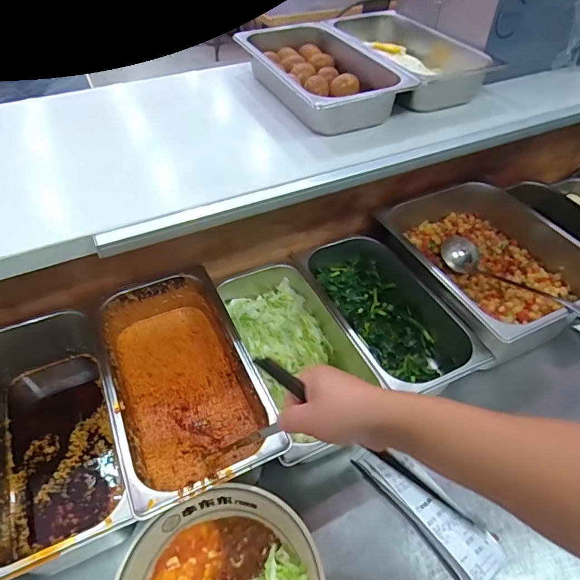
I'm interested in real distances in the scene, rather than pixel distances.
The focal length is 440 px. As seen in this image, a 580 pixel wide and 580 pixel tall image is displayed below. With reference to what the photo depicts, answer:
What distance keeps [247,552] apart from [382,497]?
20.1 centimetres

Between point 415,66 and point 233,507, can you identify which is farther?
point 415,66

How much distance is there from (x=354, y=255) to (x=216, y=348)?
319mm

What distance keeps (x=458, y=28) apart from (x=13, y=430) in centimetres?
90.2

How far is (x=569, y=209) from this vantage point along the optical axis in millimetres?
875

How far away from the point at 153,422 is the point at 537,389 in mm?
575

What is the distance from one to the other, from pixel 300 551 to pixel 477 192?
66.1 centimetres

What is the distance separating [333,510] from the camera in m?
0.586

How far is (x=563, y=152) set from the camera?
0.919m

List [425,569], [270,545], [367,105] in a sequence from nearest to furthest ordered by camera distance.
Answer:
[270,545] < [425,569] < [367,105]

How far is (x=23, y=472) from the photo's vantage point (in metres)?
0.547

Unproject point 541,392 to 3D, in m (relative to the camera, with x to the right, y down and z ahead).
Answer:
(0.393, 0.160, 0.688)

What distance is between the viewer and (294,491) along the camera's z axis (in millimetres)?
598

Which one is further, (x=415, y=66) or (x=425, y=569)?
(x=415, y=66)

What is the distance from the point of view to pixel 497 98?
70.0cm

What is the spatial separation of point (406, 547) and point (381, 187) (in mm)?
535

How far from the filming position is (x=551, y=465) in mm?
287

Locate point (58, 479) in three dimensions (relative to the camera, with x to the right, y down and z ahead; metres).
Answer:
(-0.285, 0.234, 0.542)

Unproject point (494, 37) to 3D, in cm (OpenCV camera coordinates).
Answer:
(31.3, -38.6, 67.2)

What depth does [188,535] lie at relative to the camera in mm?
480

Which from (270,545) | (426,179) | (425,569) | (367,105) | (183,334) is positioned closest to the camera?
(270,545)

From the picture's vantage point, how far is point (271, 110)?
0.686m

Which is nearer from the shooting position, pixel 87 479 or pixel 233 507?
pixel 233 507
